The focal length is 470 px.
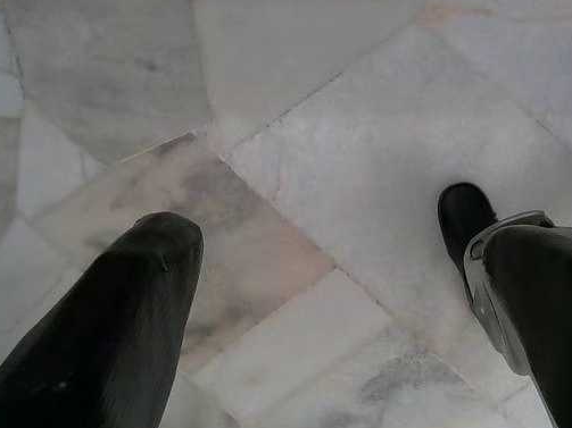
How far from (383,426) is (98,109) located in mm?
643

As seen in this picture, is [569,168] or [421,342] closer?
[569,168]

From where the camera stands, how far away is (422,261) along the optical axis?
0.625m

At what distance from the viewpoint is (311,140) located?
64.3 centimetres

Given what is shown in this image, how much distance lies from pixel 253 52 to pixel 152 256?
618 mm

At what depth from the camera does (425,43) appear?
59.0cm

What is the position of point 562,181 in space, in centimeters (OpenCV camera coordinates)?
(35.9, -4.3, 57.1)

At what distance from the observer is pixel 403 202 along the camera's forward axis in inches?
24.51

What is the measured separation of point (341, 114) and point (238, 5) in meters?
0.212

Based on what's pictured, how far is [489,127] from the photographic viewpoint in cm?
58.5

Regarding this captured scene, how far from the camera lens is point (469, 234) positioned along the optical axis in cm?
57.2

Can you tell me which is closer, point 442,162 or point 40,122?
point 442,162

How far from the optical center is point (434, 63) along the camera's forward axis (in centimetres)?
59.1

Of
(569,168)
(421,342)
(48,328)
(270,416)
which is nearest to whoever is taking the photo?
(48,328)

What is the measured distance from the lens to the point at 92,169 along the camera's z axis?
2.435 feet

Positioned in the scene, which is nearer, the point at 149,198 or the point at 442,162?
the point at 442,162

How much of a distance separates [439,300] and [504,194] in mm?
168

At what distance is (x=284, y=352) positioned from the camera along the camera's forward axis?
2.277 feet

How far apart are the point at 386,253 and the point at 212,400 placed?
1.197 ft

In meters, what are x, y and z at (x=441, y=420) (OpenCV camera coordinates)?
(0.224, 0.298, 0.648)

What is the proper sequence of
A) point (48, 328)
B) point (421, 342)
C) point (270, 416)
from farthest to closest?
1. point (270, 416)
2. point (421, 342)
3. point (48, 328)

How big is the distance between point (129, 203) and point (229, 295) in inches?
8.34

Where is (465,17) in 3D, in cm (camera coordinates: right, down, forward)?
(23.2, -25.5, 57.5)
